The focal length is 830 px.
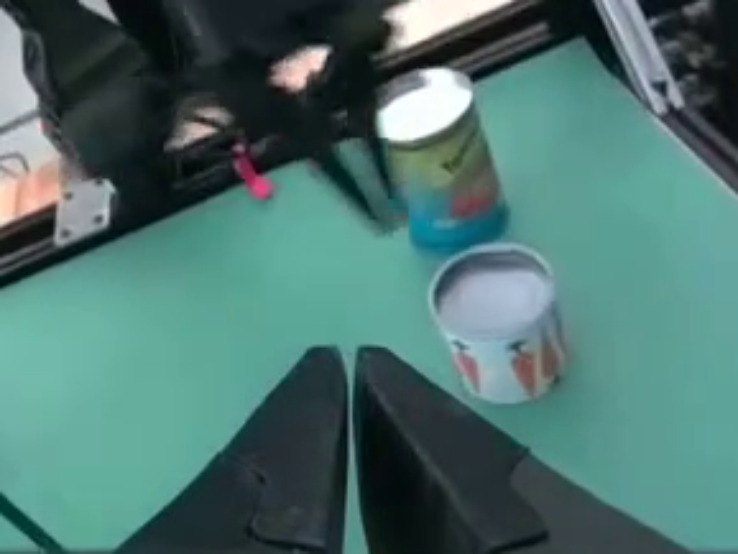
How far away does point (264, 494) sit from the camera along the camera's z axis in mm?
67

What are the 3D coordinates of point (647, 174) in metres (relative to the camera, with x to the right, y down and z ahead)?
(0.171, -0.064, 0.536)

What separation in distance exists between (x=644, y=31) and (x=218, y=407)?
1.237 ft

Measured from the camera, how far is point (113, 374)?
55.2cm

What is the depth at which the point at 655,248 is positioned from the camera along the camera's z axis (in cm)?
49.4

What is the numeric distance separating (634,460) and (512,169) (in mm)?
230

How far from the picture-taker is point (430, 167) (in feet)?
1.605

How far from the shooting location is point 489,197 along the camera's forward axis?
0.521 m

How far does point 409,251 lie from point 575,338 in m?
0.128

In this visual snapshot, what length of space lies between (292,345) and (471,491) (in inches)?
17.99

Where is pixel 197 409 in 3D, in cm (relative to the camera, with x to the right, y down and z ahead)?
(-10.7, 8.2, 50.9)

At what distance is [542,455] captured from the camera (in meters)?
0.425

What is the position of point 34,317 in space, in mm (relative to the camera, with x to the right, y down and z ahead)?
(-259, 32, 617)

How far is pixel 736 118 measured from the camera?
2.387ft

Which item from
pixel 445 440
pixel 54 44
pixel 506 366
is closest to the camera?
pixel 445 440

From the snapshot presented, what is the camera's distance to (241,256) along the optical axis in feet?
1.951

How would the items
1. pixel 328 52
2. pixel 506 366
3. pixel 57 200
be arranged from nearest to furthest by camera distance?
pixel 328 52, pixel 506 366, pixel 57 200

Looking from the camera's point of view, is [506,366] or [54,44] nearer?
[506,366]

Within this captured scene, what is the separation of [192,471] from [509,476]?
432 mm

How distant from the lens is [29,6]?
52.9cm

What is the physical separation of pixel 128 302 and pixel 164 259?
44 mm

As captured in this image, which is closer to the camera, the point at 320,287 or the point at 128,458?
the point at 128,458
